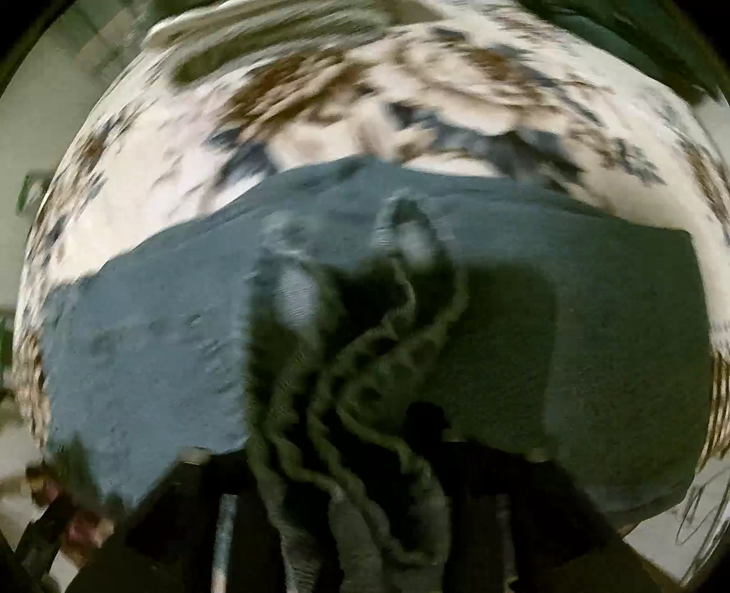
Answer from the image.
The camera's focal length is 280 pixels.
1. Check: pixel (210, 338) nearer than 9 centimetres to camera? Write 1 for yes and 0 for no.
0
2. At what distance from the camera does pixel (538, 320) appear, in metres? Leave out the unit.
0.104
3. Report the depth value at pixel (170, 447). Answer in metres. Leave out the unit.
0.130
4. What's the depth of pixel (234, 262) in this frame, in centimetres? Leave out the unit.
14.1
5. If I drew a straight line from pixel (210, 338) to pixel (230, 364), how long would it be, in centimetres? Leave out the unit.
2.0
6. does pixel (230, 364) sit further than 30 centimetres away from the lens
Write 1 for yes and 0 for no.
0
